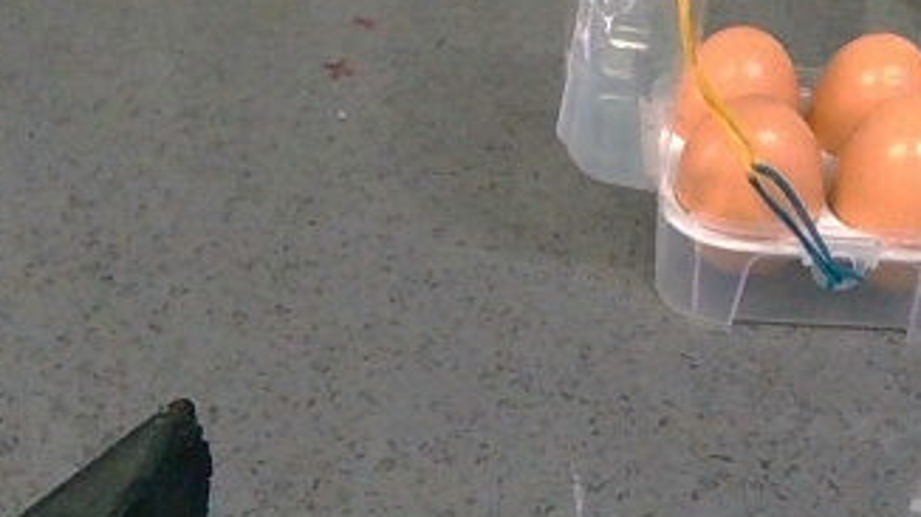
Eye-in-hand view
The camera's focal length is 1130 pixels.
Operator: Relative to the gripper, how far over to the left or right is the egg at (880, 69)?
Options: 4 inches right | 4 inches left
Robot: 4 inches right
Operator: What is the distance between the camera and the egg at (880, 69)?
Options: 4 inches | 8 inches | 14 inches
Robot: 14 inches
